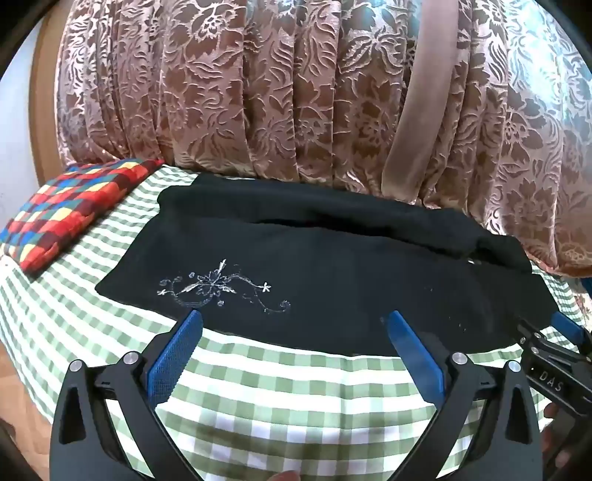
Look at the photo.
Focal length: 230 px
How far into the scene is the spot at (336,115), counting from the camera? 38.0 cm
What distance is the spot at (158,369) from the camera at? 6.1 cm
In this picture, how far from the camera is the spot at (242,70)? 33.2 cm
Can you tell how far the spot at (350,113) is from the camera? 37.1 cm
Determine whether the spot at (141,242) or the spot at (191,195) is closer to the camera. the spot at (141,242)
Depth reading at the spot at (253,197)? 34.4 cm
